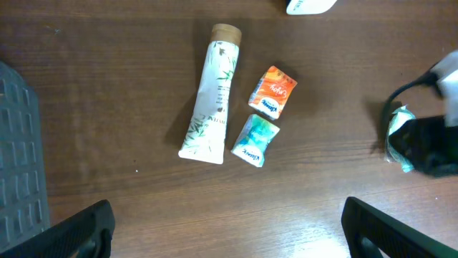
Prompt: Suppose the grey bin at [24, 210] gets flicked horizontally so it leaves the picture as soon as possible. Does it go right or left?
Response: left

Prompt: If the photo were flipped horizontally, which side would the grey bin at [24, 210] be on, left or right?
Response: right

